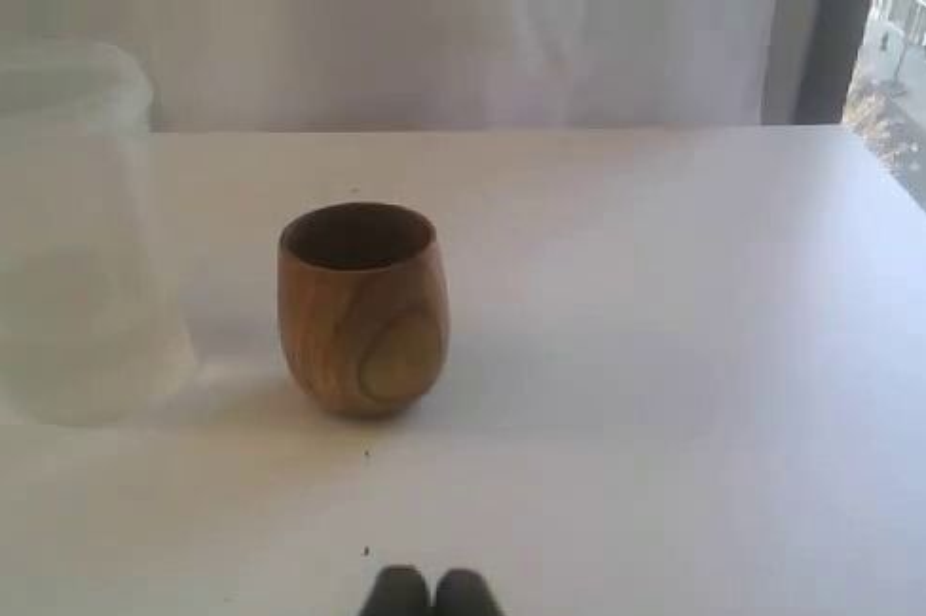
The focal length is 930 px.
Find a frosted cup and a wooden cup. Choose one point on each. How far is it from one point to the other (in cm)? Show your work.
Frosted cup: at (42, 228), depth ≈ 39.6 cm
Wooden cup: at (361, 308), depth ≈ 41.2 cm
Gap across the image ≈ 13.7 cm
Depth gap = 41.2 − 39.6 = 1.6 cm
Straight-line distance = √(gap across the image² + depth gap²) = √(13.7² + 1.6²) = 13.8 cm
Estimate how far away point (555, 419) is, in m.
0.46
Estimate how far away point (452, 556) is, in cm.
38.4
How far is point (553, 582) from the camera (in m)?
0.37
